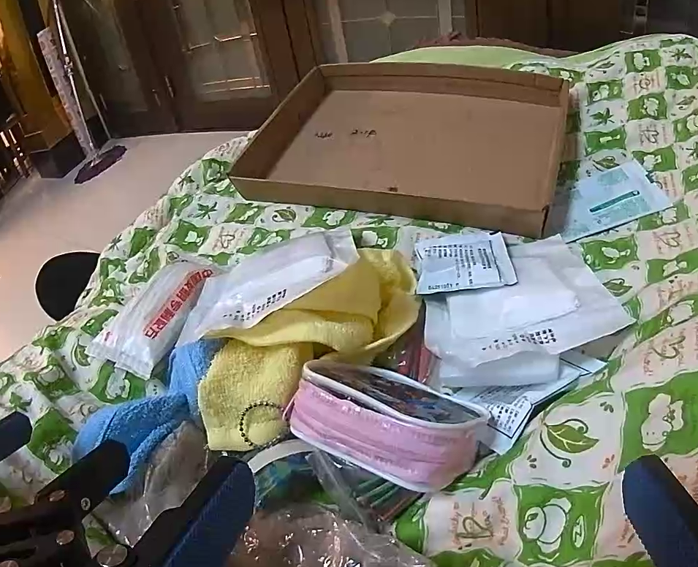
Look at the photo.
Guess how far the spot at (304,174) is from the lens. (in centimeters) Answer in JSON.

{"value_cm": 48.6}

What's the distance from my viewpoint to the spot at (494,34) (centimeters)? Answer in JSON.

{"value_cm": 108.2}

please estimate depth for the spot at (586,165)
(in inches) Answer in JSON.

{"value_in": 15.6}

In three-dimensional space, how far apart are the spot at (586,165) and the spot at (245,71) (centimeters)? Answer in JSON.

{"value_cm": 160.0}

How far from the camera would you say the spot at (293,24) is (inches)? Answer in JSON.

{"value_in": 55.0}

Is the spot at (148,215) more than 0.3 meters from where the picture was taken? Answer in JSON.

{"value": true}

